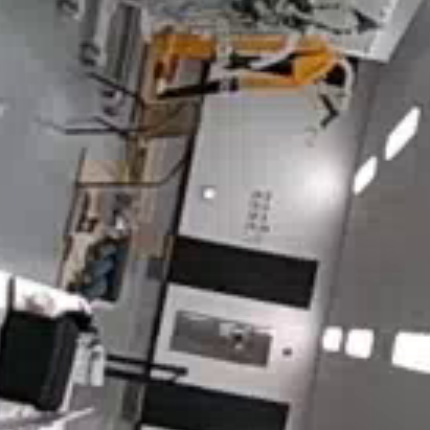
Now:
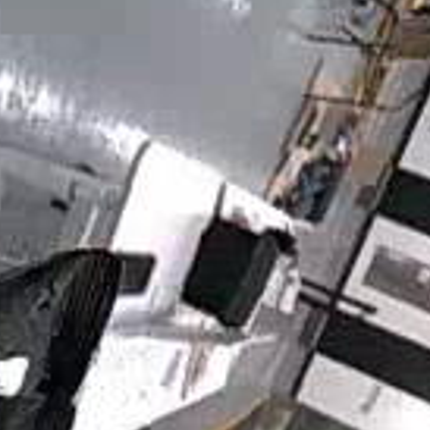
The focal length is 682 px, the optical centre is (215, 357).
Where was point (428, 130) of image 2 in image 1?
[197, 198]
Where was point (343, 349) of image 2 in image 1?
[167, 416]
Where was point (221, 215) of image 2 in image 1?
[15, 307]
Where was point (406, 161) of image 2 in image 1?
[184, 229]
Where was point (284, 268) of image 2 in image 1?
[86, 345]
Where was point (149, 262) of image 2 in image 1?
out of view
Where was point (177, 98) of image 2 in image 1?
out of view
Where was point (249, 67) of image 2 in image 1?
[15, 166]
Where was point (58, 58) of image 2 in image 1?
out of view
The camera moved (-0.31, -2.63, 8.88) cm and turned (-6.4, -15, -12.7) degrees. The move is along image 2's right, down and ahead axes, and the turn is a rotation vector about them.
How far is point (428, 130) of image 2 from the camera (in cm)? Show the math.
Same point in image 1: (197, 198)
Lens distortion: small
Corrected for the turn = (197, 198) rotated by (6.4, 15, 12.7) degrees = (427, 129)
Disparity in x = 427 - 428 = -1 px, too small to triangulate
Depth ≈ 868.1 cm
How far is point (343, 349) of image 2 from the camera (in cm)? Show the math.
Same point in image 1: (167, 416)
Lens distortion: small
Corrected for the turn = (167, 416) rotated by (6.4, 15, 12.7) degrees = (342, 348)
Disparity in x = 342 - 343 = -1 px, too small to triangulate
Depth ≈ 919.8 cm
